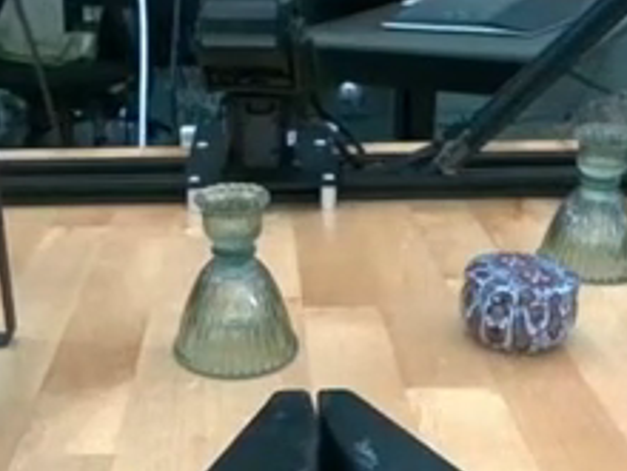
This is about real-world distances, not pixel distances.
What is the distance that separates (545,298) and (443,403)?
0.085 m

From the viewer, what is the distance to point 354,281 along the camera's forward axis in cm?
61.7

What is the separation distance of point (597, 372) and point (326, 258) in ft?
0.695

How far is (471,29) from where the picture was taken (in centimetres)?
115.7

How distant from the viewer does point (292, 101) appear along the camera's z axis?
2.431 ft

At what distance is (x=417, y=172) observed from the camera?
778 millimetres

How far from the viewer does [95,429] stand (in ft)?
1.452

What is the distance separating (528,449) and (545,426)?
0.024 meters

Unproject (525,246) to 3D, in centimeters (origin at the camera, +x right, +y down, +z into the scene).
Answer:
(15.0, 0.9, 68.0)

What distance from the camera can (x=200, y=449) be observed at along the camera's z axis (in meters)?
0.429

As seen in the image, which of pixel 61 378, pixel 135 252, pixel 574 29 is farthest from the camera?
pixel 574 29

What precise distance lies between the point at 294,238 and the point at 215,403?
9.40 inches

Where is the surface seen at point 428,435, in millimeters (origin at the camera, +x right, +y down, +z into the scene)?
(54, 96, 445)

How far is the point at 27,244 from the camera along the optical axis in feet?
2.203

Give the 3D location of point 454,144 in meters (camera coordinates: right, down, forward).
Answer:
(0.114, -0.074, 0.780)

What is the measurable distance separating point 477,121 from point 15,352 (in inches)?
16.94

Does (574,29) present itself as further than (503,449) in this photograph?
Yes

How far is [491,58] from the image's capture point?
3.553 feet

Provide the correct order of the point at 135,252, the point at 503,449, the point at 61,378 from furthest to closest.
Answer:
the point at 135,252, the point at 61,378, the point at 503,449

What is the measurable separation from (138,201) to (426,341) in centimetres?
32.3

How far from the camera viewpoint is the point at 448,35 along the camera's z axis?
114.0cm

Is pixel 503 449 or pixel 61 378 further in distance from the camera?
pixel 61 378
